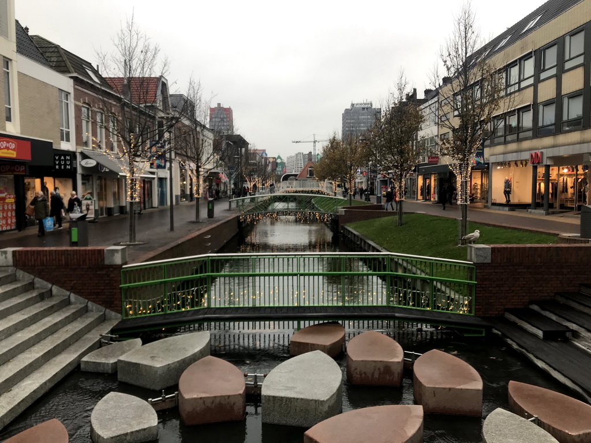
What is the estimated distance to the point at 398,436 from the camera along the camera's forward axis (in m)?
4.74

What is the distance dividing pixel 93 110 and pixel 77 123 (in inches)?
68.5

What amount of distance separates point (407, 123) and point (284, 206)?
26509mm

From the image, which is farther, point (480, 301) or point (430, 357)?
point (480, 301)

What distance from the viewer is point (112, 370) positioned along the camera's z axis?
23.6 ft

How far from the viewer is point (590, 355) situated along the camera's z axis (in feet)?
22.4

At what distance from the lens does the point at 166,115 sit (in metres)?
33.5

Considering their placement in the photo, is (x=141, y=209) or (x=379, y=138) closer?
(x=379, y=138)

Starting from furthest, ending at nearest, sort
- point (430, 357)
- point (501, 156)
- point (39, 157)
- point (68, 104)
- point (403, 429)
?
point (501, 156)
point (68, 104)
point (39, 157)
point (430, 357)
point (403, 429)

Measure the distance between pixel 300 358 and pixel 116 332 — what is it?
12.3 ft

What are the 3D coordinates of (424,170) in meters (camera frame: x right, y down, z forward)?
(13.11, -5.19, 45.81)

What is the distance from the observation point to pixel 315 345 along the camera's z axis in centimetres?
765

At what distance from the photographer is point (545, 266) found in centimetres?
892

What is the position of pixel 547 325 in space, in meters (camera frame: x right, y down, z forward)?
(4.41, 1.81, 7.89)

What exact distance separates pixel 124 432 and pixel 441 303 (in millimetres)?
6747

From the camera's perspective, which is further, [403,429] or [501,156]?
[501,156]

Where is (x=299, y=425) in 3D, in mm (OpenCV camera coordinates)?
(48, 2598, 5723)

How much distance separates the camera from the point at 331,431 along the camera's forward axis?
4.85 metres

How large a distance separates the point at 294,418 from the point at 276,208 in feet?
119

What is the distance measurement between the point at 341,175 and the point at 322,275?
4019 cm

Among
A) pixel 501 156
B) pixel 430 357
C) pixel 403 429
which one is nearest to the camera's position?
pixel 403 429

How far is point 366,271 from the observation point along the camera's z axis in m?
9.40

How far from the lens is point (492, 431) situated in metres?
4.95
